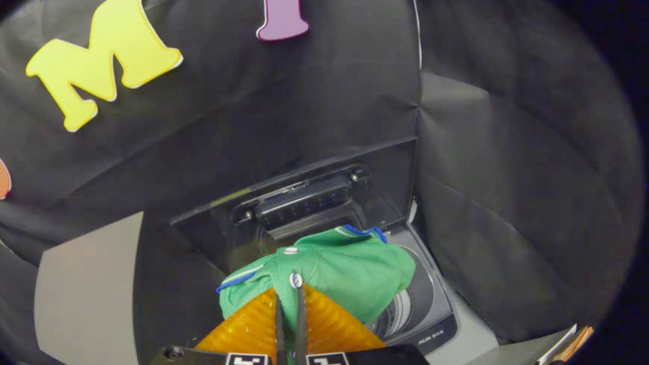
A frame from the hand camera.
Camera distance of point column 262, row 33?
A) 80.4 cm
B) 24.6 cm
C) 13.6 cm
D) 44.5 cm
D)
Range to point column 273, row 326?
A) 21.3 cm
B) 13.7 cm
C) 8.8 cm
C)
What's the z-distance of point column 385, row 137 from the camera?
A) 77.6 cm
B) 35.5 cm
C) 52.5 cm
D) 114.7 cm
A)
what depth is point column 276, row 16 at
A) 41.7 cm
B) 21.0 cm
A)
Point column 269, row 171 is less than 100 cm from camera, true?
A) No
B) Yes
B)
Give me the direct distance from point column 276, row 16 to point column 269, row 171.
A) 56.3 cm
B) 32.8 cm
A)
